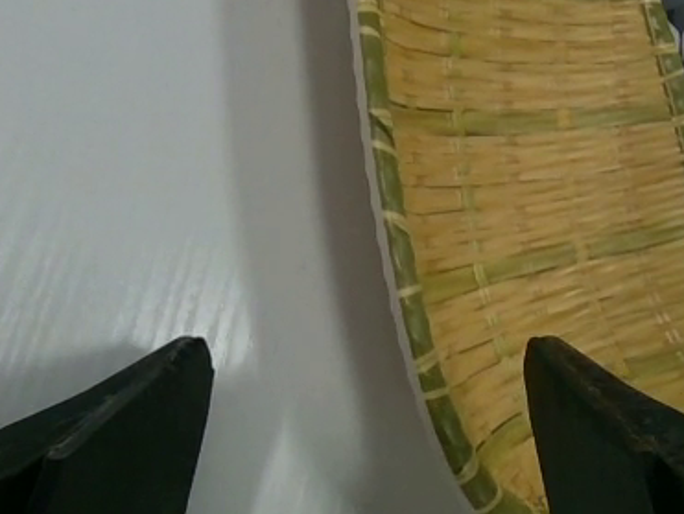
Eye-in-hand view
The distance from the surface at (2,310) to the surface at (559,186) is 0.162 meters.
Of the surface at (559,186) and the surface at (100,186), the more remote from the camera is the surface at (559,186).
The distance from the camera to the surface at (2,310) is 0.136 meters.
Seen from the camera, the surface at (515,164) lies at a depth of 0.216 meters.
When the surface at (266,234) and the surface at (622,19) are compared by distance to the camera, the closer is the surface at (266,234).
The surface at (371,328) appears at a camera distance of 0.189 meters.
